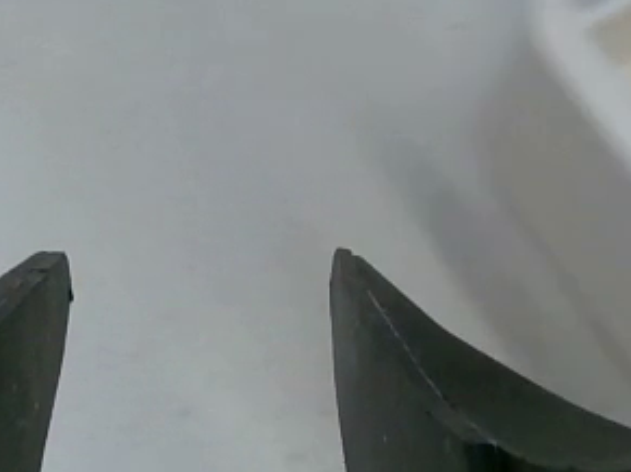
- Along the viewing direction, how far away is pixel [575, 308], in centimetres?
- 37.1 centimetres
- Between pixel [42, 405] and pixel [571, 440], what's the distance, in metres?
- 0.087 metres
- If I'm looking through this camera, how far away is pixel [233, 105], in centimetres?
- 38.6 centimetres
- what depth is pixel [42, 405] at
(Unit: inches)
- 5.2 inches
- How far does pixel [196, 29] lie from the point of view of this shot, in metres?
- 0.396 metres
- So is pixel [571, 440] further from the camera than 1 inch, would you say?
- Yes
